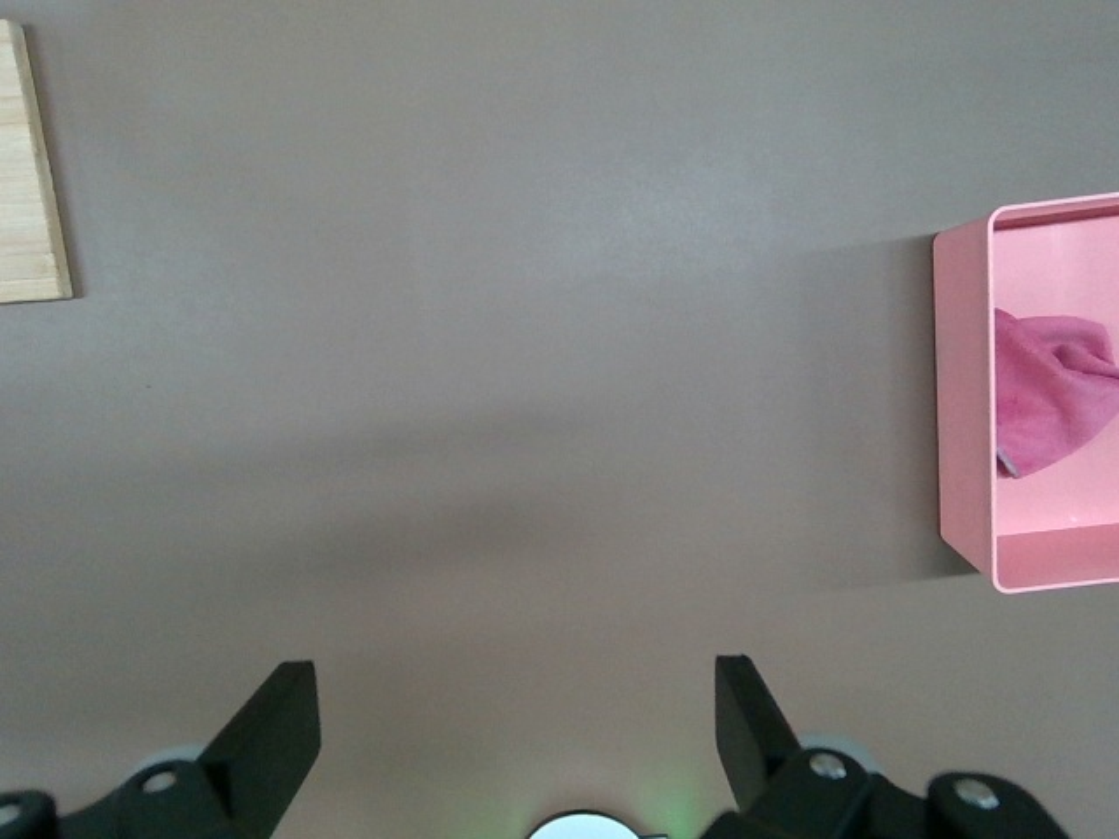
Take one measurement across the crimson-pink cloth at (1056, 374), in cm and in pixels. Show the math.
Real size ≈ 13.2 cm
Opposite edges: (1056, 317), (1056, 460)
Size in pixels = 460 - 317 = 143 px
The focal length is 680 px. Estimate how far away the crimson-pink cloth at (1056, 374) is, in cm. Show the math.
Depth = focal length × real size / size in pixels = 680 × 13.2 / 143 = 62.8 cm
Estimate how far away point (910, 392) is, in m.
0.64
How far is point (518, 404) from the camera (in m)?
0.65
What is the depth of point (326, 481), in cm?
66.1
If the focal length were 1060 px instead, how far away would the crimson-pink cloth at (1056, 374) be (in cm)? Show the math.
Depth = focal length × real size / size in pixels = 1060 × 13.2 / 143 = 97.8 cm
